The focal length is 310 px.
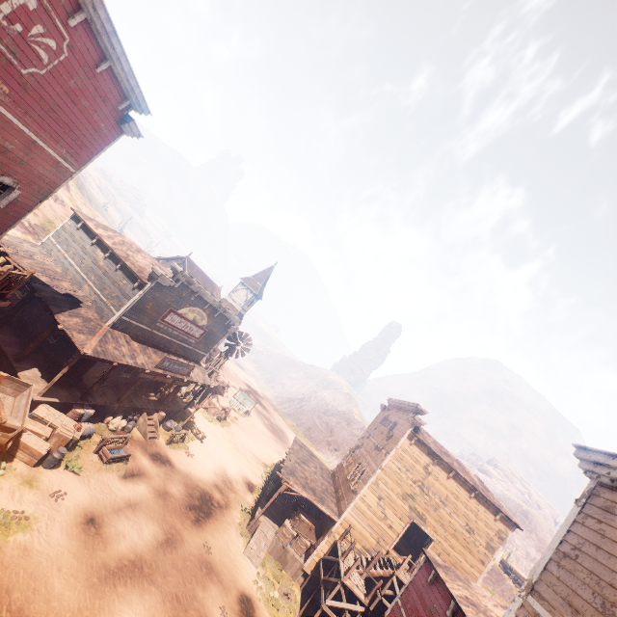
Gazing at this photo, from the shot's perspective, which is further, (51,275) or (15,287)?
(51,275)

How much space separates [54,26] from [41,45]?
60 cm

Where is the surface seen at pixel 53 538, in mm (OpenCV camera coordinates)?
(-8233, 7424, 9961)

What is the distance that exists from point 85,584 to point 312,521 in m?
13.5

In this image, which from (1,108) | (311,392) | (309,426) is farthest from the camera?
(311,392)

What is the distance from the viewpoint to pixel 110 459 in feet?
47.3

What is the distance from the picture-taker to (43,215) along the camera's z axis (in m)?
36.4

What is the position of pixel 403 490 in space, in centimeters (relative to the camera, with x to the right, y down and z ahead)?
(586, 1122, 1905)

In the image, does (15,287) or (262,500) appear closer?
(15,287)

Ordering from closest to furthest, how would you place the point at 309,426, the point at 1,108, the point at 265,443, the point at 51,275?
the point at 1,108
the point at 51,275
the point at 265,443
the point at 309,426

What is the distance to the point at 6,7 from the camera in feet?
23.0

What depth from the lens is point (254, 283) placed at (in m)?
50.0

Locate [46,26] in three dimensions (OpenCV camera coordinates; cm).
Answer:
(-670, -722, 790)

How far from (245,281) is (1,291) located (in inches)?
1610

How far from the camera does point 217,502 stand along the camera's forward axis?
18.8 meters

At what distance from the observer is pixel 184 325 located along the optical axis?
2066cm

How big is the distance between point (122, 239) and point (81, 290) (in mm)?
4293

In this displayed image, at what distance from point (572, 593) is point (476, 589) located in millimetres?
8821

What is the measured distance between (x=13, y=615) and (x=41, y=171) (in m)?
13.3

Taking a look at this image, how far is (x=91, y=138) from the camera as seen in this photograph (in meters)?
11.8

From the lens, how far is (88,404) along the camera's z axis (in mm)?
15906

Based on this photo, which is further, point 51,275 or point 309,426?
point 309,426

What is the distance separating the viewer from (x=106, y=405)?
1648cm
